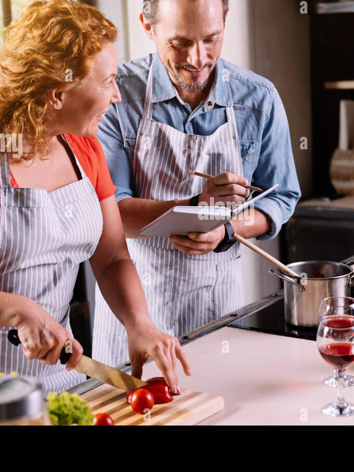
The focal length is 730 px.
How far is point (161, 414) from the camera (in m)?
1.485
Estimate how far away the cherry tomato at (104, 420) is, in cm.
132.3
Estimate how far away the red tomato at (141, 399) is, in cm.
145.2
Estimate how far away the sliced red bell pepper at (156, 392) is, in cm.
150.0
